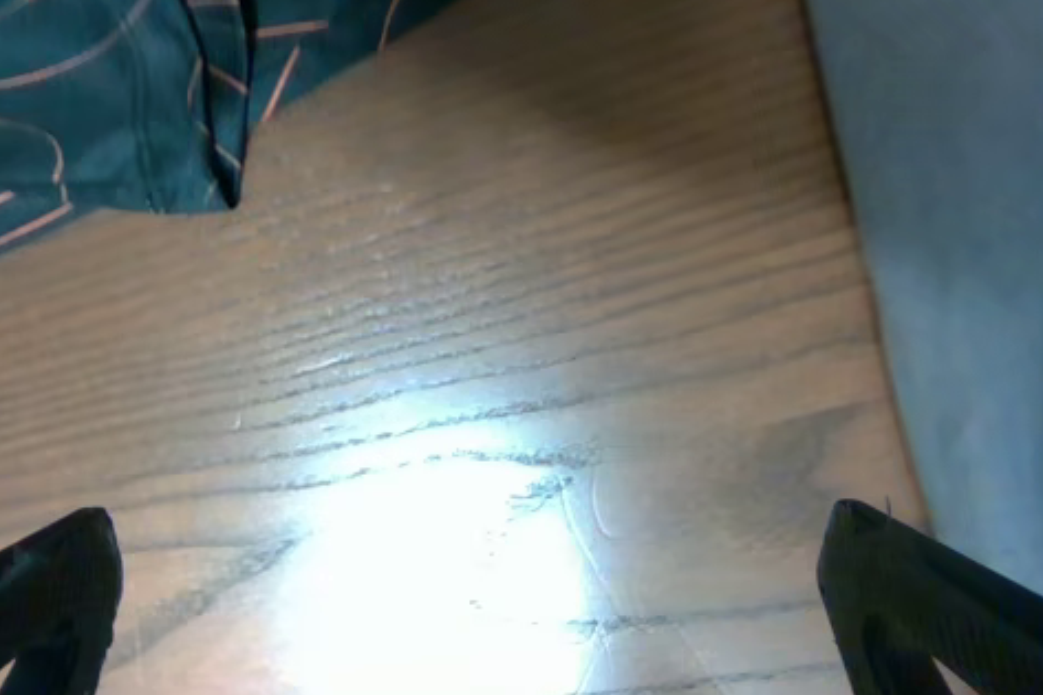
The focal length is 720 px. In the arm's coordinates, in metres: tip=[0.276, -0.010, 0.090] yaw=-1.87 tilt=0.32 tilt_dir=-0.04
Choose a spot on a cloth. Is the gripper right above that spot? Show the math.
Cloth: pixel (31, 60)
Going straight down, the gripper lands at: (496, 384)
Error right in the image ≈ -0.128 m
Error up in the image ≈ 0.088 m
Image right, in the arm's axes = (cos(yaw), sin(yaw)) = (cos(-1.87), sin(-1.87)) = (-0.295, -0.956)
Image up, in the arm's axes = (-sin(yaw), cos(yaw)) = (0.956, -0.295)
Move = error right * image right + error up * image up = -0.128 * (-0.295, -0.956) + 0.088 * (0.956, -0.295) = (0.122, 0.096) m
Goal = tip + move = (0.276, -0.010) + (0.122, 0.096) = (0.398, 0.086) m
Length of the move = sqrt(0.122^2 + 0.096^2) = 0.155 m
Lined up (within 0.02 m)? 0.155 >= 0.02, so no
